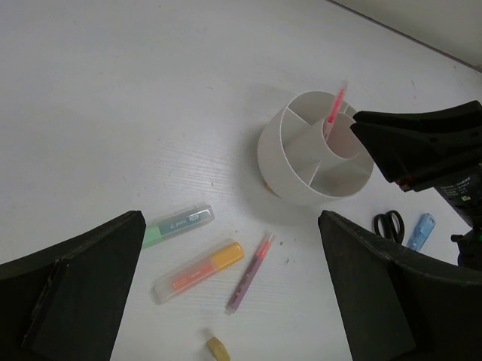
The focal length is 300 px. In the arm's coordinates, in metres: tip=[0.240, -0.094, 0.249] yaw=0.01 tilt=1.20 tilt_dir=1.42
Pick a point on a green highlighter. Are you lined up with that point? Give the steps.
Green highlighter: at (163, 229)
Where the gripper would land if lowered vertically: (167, 248)
Gap right in the image ≈ -0.010 m
Gap up in the image ≈ 0.021 m
Image right, in the arm's axes = (cos(yaw), sin(yaw)) = (cos(0.01), sin(0.01)) = (1.000, 0.010)
Image up, in the arm's axes = (-sin(yaw), cos(yaw)) = (-0.010, 1.000)
Move = gap right × image right + gap up × image up = -0.010 × (1.000, 0.010) + 0.021 × (-0.010, 1.000) = (-0.010, 0.021) m
Goal = tip + move = (0.240, -0.094) + (-0.010, 0.021) = (0.230, -0.073) m
Distance to move = √((-0.010)² + 0.021²) = 0.023 m
Lined up (within 0.02 m)? 0.023 ≥ 0.02, so no
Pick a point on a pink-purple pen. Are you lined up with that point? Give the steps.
Pink-purple pen: at (242, 289)
Where the gripper would land if lowered vertically: (167, 248)
Gap right in the image ≈ 0.098 m
Gap up in the image ≈ -0.050 m
Image right, in the arm's axes = (cos(yaw), sin(yaw)) = (cos(0.01), sin(0.01)) = (1.000, 0.010)
Image up, in the arm's axes = (-sin(yaw), cos(yaw)) = (-0.010, 1.000)
Move = gap right × image right + gap up × image up = 0.098 × (1.000, 0.010) + (-0.050) × (-0.010, 1.000) = (0.099, -0.049) m
Goal = tip + move = (0.240, -0.094) + (0.099, -0.049) = (0.339, -0.143) m
Distance to move = √(0.099² + (-0.049)²) = 0.110 m
Lined up (within 0.02 m)? 0.110 ≥ 0.02, so no
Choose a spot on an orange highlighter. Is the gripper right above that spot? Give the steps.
Orange highlighter: at (169, 286)
Where the gripper would land if lowered vertically: (167, 248)
Gap right in the image ≈ 0.004 m
Gap up in the image ≈ -0.044 m
Image right, in the arm's axes = (cos(yaw), sin(yaw)) = (cos(0.01), sin(0.01)) = (1.000, 0.010)
Image up, in the arm's axes = (-sin(yaw), cos(yaw)) = (-0.010, 1.000)
Move = gap right × image right + gap up × image up = 0.004 × (1.000, 0.010) + (-0.044) × (-0.010, 1.000) = (0.004, -0.044) m
Goal = tip + move = (0.240, -0.094) + (0.004, -0.044) = (0.244, -0.138) m
Distance to move = √(0.004² + (-0.044)²) = 0.044 m
Lined up (within 0.02 m)? 0.044 ≥ 0.02, so no
